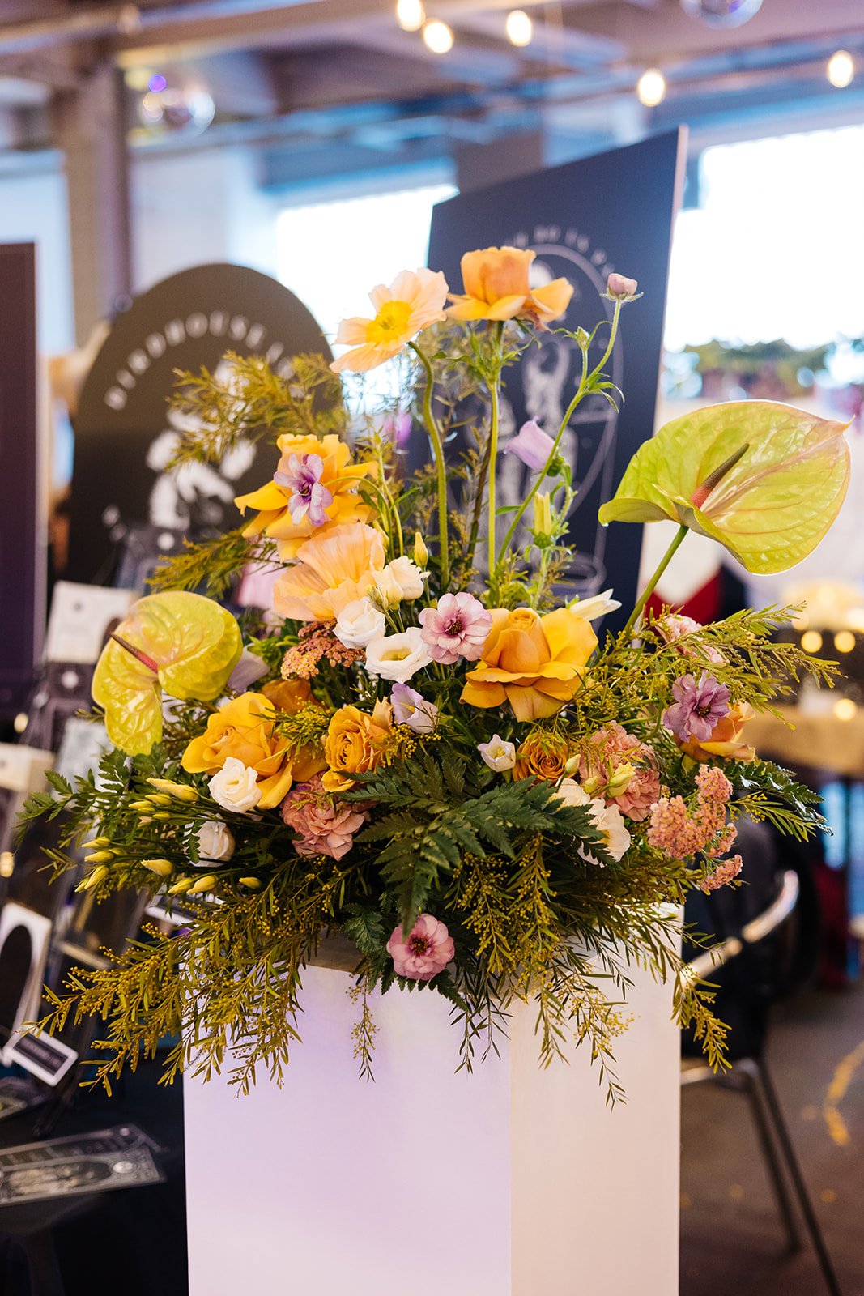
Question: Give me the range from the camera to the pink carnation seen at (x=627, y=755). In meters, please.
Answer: 1.623 m

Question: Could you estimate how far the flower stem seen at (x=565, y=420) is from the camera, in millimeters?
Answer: 1733 mm

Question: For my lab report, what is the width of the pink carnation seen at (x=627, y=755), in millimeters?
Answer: 63 mm

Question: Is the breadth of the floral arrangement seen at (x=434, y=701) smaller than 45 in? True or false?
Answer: true

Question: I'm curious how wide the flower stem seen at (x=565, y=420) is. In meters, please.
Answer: 0.003 m

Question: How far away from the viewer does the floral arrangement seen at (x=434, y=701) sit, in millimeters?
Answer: 1716 mm

